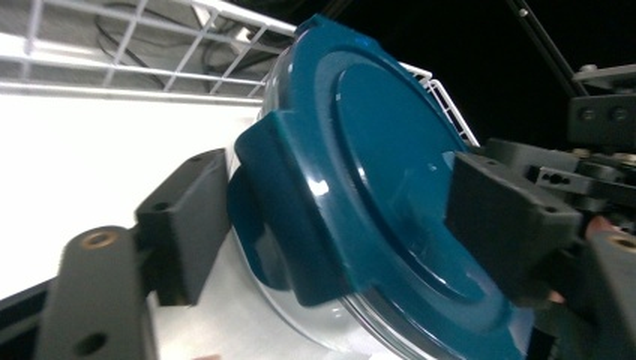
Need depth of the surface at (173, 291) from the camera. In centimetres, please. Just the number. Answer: 8.1
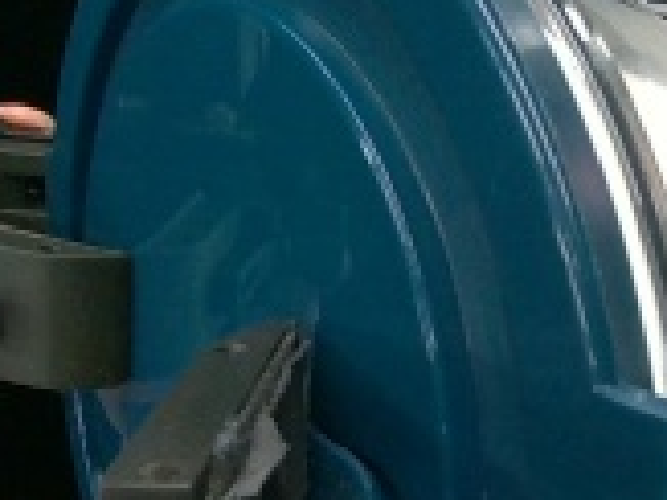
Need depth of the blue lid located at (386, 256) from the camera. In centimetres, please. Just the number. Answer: 8.6
